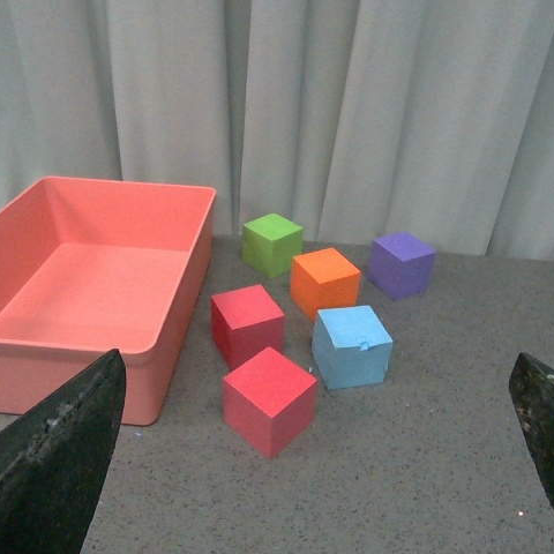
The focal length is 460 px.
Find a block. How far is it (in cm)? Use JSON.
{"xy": [268, 391], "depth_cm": 38.2}
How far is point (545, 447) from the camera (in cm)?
8.7
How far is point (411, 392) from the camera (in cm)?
47.0
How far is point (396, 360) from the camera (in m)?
0.511
